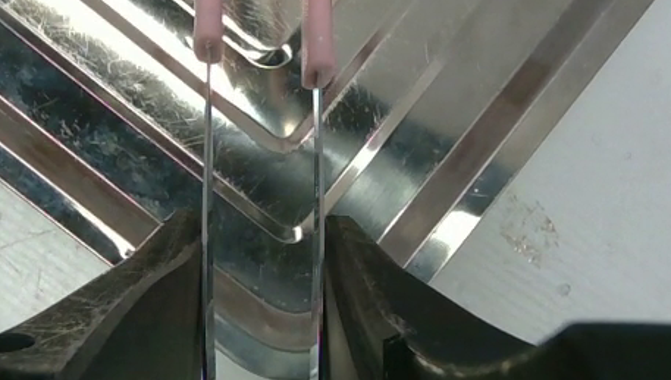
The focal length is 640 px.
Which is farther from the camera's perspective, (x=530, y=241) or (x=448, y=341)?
(x=530, y=241)

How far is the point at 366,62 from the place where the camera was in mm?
225

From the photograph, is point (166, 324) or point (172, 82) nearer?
point (166, 324)

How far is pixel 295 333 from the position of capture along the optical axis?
22.9 centimetres

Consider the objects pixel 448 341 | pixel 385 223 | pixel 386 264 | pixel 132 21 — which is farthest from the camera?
pixel 385 223

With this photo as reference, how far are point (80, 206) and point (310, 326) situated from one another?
0.091 meters

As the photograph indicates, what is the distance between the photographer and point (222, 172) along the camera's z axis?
222 millimetres

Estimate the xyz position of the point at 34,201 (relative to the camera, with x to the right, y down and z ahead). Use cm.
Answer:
(-10.4, 0.4, 21.2)

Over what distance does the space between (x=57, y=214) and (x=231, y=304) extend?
0.223 feet

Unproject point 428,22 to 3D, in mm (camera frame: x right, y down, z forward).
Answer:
(32, -60, 227)

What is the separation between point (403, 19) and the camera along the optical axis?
0.740 ft

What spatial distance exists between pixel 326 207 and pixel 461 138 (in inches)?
2.14

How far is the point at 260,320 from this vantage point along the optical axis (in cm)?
22.7

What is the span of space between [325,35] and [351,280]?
52mm

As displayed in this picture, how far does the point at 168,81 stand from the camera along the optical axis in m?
0.216

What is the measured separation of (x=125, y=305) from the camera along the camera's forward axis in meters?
0.085

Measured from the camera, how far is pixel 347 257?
0.110 metres

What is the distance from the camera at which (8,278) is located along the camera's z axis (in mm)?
216

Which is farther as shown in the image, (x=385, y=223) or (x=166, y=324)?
(x=385, y=223)

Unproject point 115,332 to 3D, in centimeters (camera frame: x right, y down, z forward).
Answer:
(-2.7, 1.7, 7.6)

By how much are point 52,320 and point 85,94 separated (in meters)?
0.147

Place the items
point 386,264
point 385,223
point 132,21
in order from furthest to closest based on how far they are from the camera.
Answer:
point 385,223
point 132,21
point 386,264

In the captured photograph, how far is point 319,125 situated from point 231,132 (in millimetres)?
31
